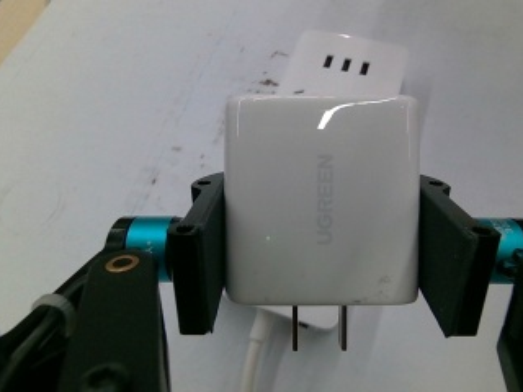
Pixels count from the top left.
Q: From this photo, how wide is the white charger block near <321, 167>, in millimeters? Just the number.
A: 49
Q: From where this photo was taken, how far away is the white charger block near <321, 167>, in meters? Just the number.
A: 0.088
